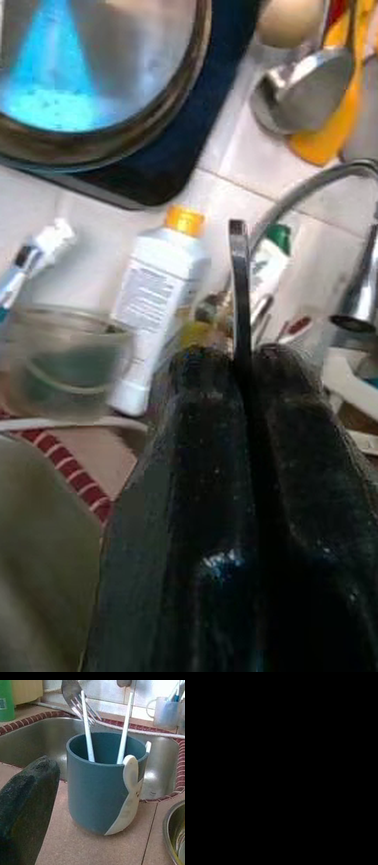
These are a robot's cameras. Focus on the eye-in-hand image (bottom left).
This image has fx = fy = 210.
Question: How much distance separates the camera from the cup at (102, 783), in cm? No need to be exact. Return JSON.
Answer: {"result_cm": 19}

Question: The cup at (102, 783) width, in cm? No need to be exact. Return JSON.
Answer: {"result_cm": 7}

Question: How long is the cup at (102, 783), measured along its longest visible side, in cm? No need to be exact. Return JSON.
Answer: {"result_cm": 11}

